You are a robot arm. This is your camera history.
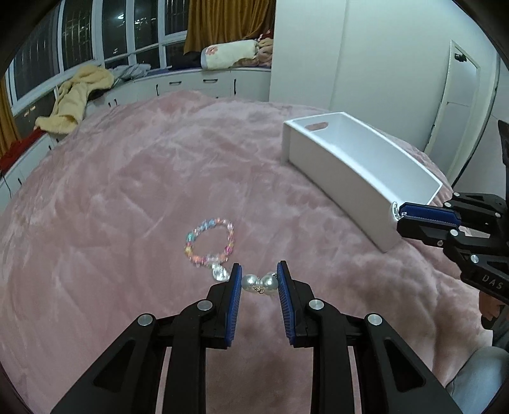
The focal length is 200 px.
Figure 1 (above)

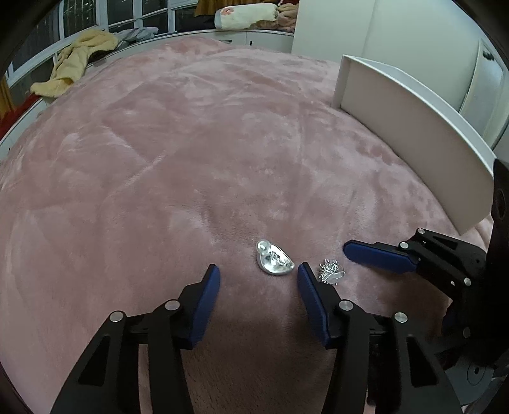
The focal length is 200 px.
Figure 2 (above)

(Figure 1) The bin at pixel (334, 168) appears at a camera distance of 11.4 inches.
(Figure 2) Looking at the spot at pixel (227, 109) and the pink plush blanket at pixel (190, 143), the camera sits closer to the pink plush blanket at pixel (190, 143).
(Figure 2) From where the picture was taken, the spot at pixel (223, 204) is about 5.4 inches away.
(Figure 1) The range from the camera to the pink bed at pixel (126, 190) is 11.7 inches.
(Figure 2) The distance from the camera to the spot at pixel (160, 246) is 4.5 inches.
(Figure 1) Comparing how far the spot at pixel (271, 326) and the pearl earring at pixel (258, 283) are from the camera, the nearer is the pearl earring at pixel (258, 283).
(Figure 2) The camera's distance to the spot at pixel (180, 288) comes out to 4.1 inches.
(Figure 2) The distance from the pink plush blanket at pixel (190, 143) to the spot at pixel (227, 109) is 2.9 inches.
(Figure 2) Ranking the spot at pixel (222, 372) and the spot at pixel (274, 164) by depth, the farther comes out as the spot at pixel (274, 164).
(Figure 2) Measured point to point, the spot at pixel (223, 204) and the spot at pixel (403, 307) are 6.4 inches apart.
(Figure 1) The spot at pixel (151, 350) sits 2.0 inches from the camera.
